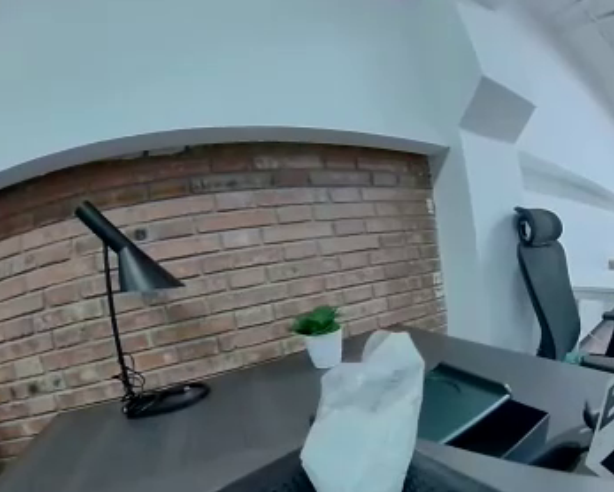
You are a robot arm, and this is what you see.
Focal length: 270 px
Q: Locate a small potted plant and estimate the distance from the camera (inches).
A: x=319, y=335, 25.9 inches
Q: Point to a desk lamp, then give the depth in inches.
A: x=124, y=287, 22.7 inches
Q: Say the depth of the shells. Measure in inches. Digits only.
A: Shells not visible.
